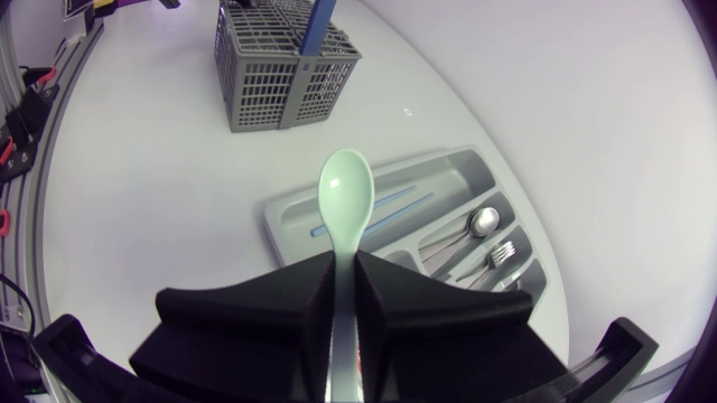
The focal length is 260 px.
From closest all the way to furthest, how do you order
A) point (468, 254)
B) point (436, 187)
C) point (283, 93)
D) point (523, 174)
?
point (283, 93)
point (468, 254)
point (436, 187)
point (523, 174)

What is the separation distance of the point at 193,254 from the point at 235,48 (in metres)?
0.202

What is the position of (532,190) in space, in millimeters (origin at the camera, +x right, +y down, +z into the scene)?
(465, 5, 521)

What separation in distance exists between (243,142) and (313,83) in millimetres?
111

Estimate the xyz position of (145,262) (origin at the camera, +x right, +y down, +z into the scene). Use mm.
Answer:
(-195, 71, 180)

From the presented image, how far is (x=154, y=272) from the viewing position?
18.0 centimetres

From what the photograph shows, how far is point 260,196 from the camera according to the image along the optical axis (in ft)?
0.877

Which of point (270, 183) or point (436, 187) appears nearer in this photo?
point (270, 183)

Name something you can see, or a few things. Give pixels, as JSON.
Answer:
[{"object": "smooth pale-green spoon", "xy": [345, 195]}]

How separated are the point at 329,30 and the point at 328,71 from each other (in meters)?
0.073

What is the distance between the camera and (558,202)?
464 millimetres

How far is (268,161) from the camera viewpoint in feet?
0.962

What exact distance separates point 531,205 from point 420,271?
0.463 meters

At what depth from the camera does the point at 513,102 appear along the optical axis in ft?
1.681

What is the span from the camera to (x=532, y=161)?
50.8 cm

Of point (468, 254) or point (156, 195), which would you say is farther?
point (468, 254)

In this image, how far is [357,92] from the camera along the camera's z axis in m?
0.439

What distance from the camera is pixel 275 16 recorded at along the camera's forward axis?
261 mm
